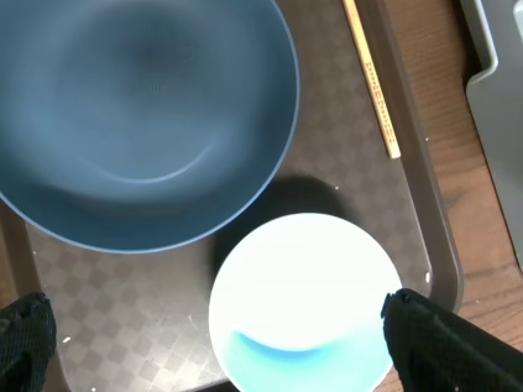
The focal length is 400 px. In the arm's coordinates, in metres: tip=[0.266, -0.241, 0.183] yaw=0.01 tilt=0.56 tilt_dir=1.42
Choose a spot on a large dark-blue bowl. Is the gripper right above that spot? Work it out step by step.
Large dark-blue bowl: at (129, 95)
Going straight down, the gripper lands at: (187, 243)
Gap right in the image ≈ -0.043 m
Gap up in the image ≈ 0.102 m
Image right, in the arm's axes = (cos(yaw), sin(yaw)) = (cos(0.01), sin(0.01)) = (1.000, 0.010)
Image up, in the arm's axes = (-sin(yaw), cos(yaw)) = (-0.010, 1.000)
Move = gap right * image right + gap up * image up = -0.043 * (1.000, 0.010) + 0.102 * (-0.010, 1.000) = (-0.044, 0.102) m
Goal = tip + move = (0.266, -0.241) + (-0.044, 0.102) = (0.222, -0.139) m
Length of the move = sqrt((-0.044)^2 + 0.102^2) = 0.111 m
Lined up (within 0.02 m)? 0.111 >= 0.02, so no
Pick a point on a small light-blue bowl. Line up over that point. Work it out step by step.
Small light-blue bowl: at (307, 299)
Going straight down, the gripper lands at: (187, 243)
Gap right in the image ≈ 0.085 m
Gap up in the image ≈ -0.040 m
Image right, in the arm's axes = (cos(yaw), sin(yaw)) = (cos(0.01), sin(0.01)) = (1.000, 0.010)
Image up, in the arm's axes = (-sin(yaw), cos(yaw)) = (-0.010, 1.000)
Move = gap right * image right + gap up * image up = 0.085 * (1.000, 0.010) + (-0.040) * (-0.010, 1.000) = (0.085, -0.039) m
Goal = tip + move = (0.266, -0.241) + (0.085, -0.039) = (0.351, -0.280) m
Length of the move = sqrt(0.085^2 + (-0.039)^2) = 0.094 m
Lined up already (within 0.02 m)? 0.094 >= 0.02, so no
